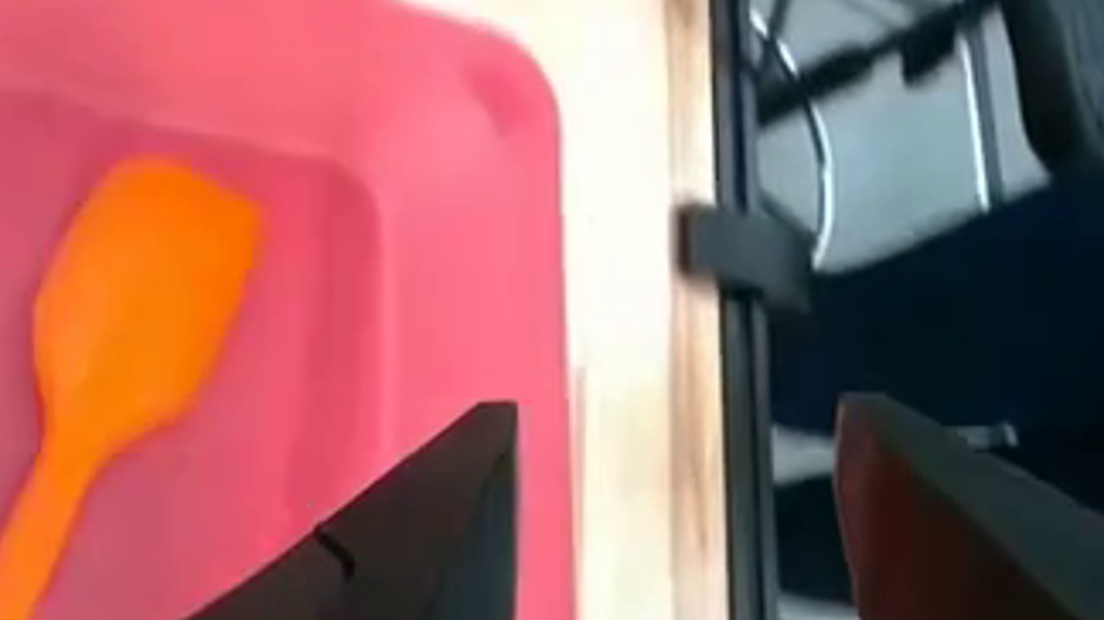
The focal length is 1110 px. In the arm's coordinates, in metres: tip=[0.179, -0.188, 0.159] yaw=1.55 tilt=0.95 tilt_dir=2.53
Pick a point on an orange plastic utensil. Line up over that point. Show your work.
Orange plastic utensil: at (151, 267)
Spot straight below the gripper: (140, 598)
Gap right in the picture ≈ -0.012 m
Gap up in the picture ≈ 0.073 m
Picture right, in the arm's axes = (cos(yaw), sin(yaw)) = (cos(1.55), sin(1.55)) = (0.021, 1.000)
Picture up, in the arm's axes = (-sin(yaw), cos(yaw)) = (-1.000, 0.021)
Move = gap right × picture right + gap up × picture up = -0.012 × (0.021, 1.000) + 0.073 × (-1.000, 0.021) = (-0.073, -0.010) m
Goal = tip + move = (0.179, -0.188) + (-0.073, -0.010) = (0.106, -0.198) m
Length of the move = √((-0.073)² + (-0.010)²) = 0.074 m
Lined up to begin with (within 0.02 m)? 0.074 ≥ 0.02, so no
